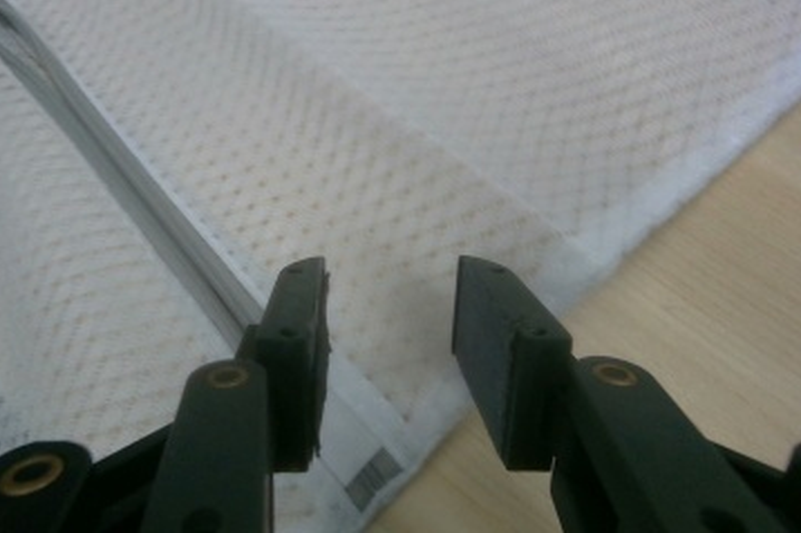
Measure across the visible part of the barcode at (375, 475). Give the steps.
Real size ≈ 1.4 cm
Edges: (352, 499), (393, 458)
Size in pixels = √((393 - 352)² + (499 - 458)²) = 58 px
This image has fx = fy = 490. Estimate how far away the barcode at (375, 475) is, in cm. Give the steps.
Distance = focal length × real size / size in pixels = 490 × 1.4 / 58 = 11.8 cm
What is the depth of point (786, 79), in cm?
15.8
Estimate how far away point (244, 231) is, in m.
0.17
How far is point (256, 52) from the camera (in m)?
0.19
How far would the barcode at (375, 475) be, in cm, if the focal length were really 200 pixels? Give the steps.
Distance = focal length × real size / size in pixels = 200 × 1.4 / 58 = 4.8 cm
